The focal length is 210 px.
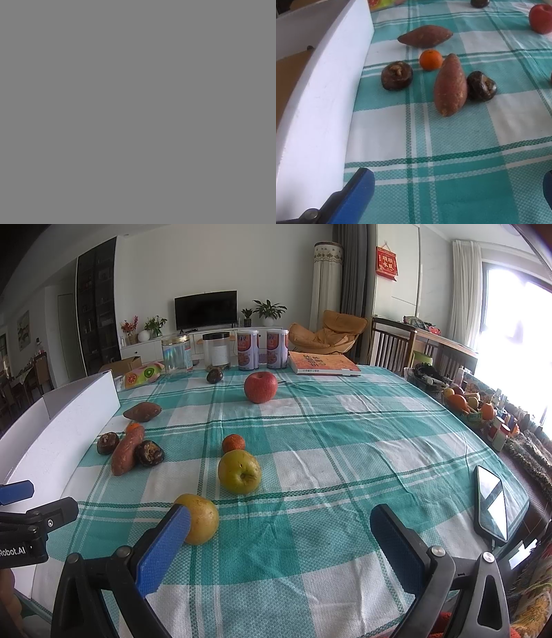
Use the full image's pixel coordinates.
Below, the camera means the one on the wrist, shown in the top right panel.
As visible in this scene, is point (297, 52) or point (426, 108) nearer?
point (426, 108)

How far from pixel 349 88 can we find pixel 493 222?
23.3cm

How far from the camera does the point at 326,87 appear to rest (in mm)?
203

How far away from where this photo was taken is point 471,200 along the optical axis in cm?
17.6

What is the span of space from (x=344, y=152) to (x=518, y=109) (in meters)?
0.217

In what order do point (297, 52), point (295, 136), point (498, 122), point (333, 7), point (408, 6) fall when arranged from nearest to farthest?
point (295, 136), point (498, 122), point (333, 7), point (297, 52), point (408, 6)

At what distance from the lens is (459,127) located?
23.3 centimetres

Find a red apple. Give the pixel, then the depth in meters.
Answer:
(543,18), 0.313 meters

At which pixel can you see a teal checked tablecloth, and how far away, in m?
(467, 198), 0.179 m

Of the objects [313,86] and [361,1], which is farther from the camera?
[361,1]

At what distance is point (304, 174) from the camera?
146mm

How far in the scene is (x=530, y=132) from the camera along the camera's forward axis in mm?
209

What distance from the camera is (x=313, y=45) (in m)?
0.421

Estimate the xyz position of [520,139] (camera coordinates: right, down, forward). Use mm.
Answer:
(116, 31, 205)

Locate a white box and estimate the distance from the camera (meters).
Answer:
[326, 77], 0.205 meters

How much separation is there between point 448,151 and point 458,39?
8.93 inches

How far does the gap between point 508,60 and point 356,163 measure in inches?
10.49

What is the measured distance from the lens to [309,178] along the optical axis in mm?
150

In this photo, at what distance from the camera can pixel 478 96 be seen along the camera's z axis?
9.37 inches

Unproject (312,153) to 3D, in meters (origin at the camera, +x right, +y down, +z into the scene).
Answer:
(-0.090, 0.035, 0.163)
